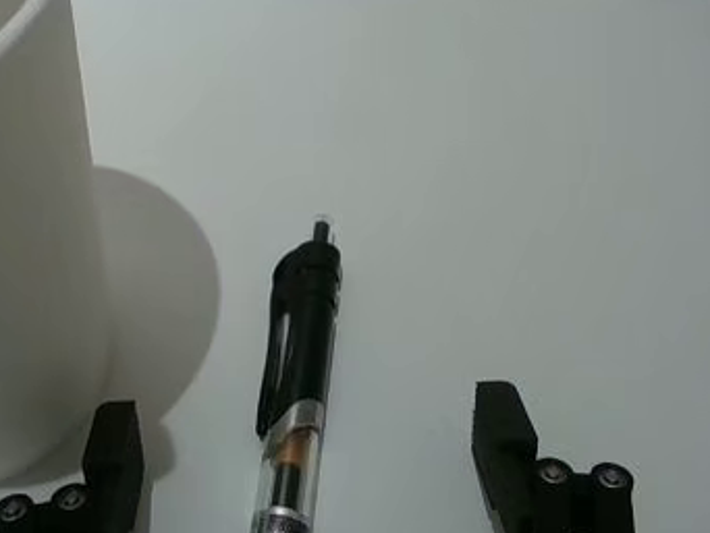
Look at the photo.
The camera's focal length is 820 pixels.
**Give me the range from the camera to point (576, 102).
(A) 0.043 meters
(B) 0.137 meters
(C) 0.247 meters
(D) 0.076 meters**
(C)

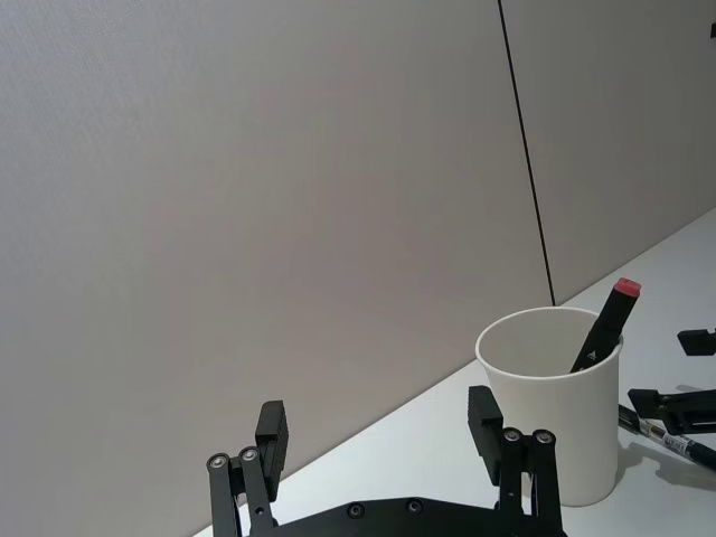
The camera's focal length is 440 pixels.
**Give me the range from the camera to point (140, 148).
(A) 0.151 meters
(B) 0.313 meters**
(B)

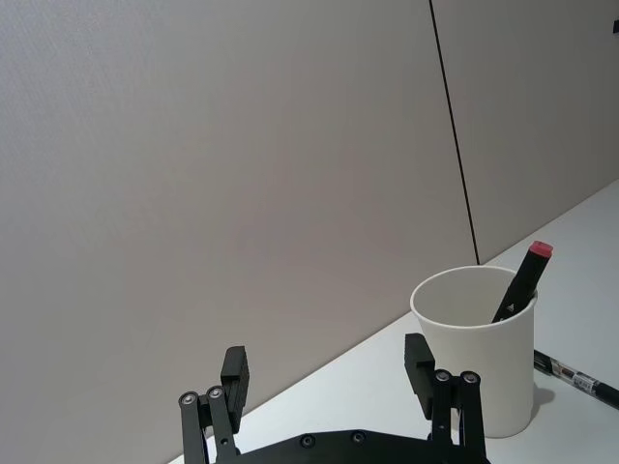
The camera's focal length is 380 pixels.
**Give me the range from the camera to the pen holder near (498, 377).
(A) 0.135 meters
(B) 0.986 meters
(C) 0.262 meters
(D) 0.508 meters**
(C)

